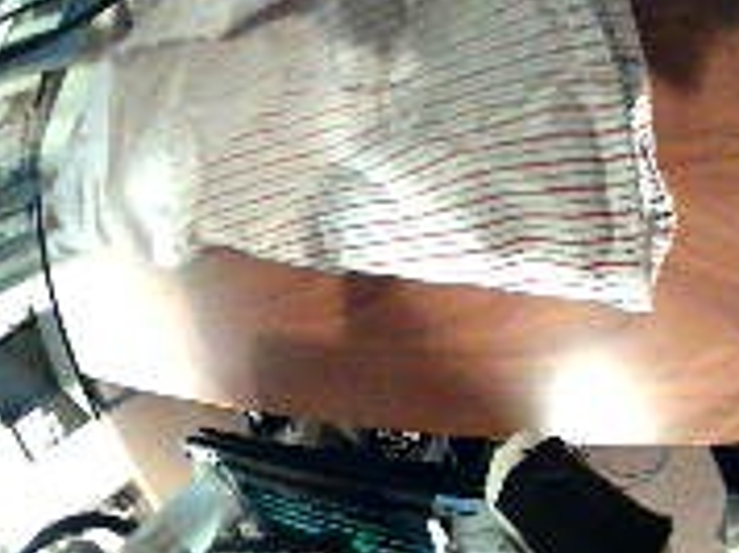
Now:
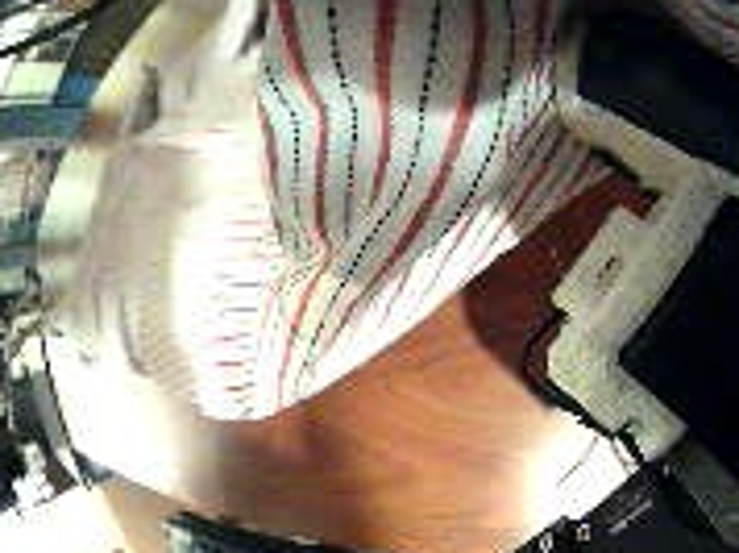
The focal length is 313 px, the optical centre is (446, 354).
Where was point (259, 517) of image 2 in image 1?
[333, 409]
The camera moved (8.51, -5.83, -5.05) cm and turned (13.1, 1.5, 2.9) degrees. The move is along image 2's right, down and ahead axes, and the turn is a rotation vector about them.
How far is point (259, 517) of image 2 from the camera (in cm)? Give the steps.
Match in image 1: (333, 409)
Lens distortion: too large to triangulate
Depth ~ 21.7 cm
